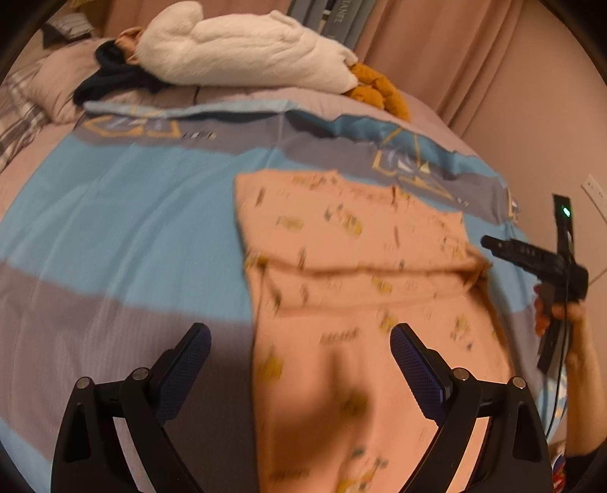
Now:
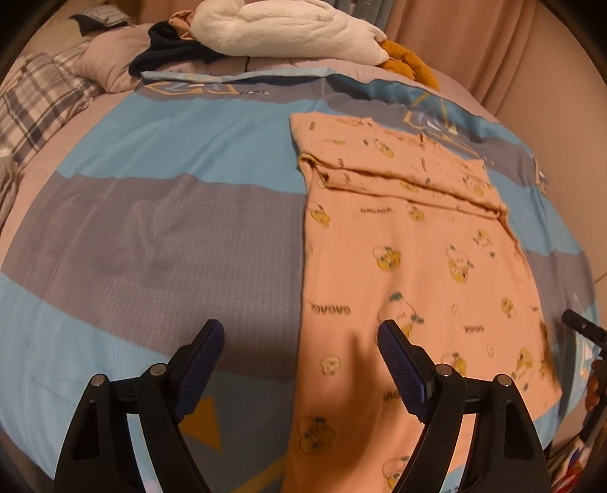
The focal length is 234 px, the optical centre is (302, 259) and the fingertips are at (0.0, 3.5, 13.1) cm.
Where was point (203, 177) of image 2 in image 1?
[126, 297]
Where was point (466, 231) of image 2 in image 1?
[443, 326]
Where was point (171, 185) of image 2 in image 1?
[92, 310]
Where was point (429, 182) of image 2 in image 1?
[403, 266]
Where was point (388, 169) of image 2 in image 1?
[356, 261]
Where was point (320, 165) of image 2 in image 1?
[272, 268]
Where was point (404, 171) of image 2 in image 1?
[375, 257]
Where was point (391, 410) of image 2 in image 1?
out of view
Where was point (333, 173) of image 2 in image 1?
[287, 290]
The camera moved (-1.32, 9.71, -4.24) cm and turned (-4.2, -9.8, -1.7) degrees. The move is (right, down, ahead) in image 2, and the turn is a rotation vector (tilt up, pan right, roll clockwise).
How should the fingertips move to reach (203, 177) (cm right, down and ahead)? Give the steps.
Same point in image 1: (126, 297)
Lens distortion: too large to triangulate
Estimated depth ≈ 21.3 cm
Right of the camera ≈ -10.1 cm
Down from the camera ≈ -8.4 cm
Offset = (right, down, depth) − fingertips = (-10.1, -8.4, 21.3) − (0.0, 3.5, 13.1) = (-10.1, -11.9, 8.2) cm
Between the fingers? no
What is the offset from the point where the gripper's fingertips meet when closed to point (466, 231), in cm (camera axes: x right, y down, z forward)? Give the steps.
Same point in image 1: (443, 326)
Lens distortion: too large to triangulate
Estimated depth ≈ 23.6 cm
Right of the camera ≈ 20.1 cm
Down from the camera ≈ -3.5 cm
Offset = (right, down, depth) − fingertips = (20.1, -3.5, 23.6) − (0.0, 3.5, 13.1) = (20.1, -7.0, 10.5) cm
Between the fingers? no
